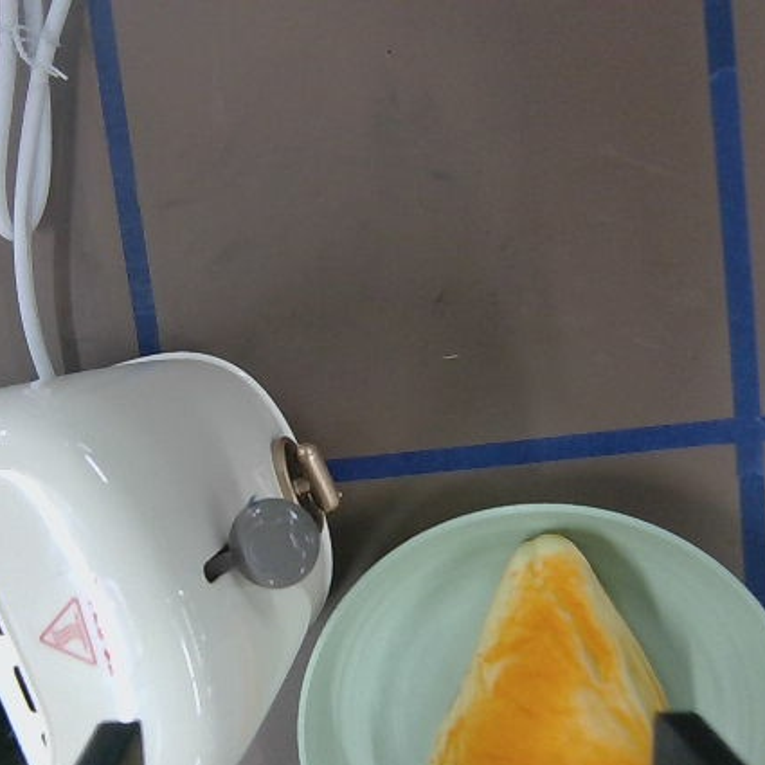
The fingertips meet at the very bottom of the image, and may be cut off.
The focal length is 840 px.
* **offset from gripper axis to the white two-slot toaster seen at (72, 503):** left by 0.073 m / up by 0.036 m
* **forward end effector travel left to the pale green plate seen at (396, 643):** 0.189 m
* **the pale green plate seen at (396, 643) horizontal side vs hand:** right
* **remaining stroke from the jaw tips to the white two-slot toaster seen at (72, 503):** 0.042 m
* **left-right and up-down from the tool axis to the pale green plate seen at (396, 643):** right by 0.015 m / down by 0.053 m
